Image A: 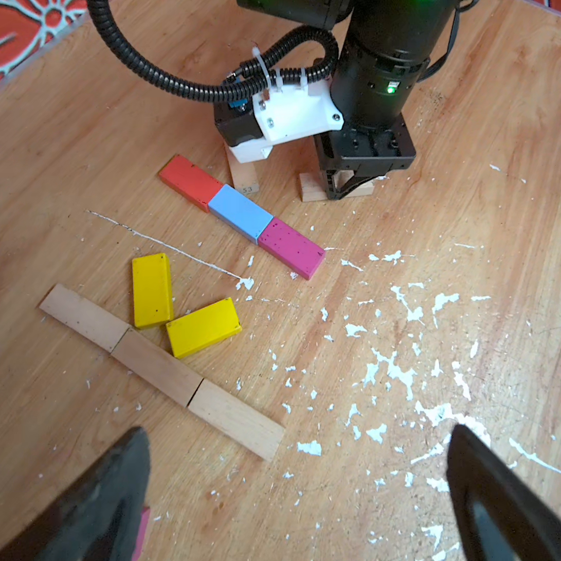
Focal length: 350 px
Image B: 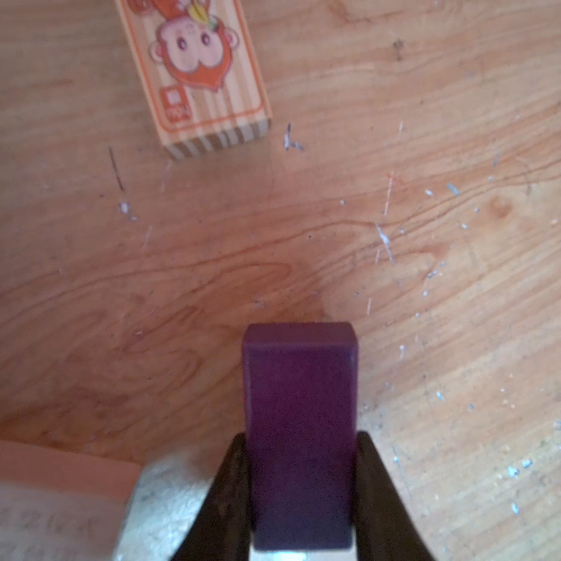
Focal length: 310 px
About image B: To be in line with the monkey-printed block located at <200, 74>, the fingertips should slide 27 millimeters to the left.
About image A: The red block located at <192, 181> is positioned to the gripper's left.
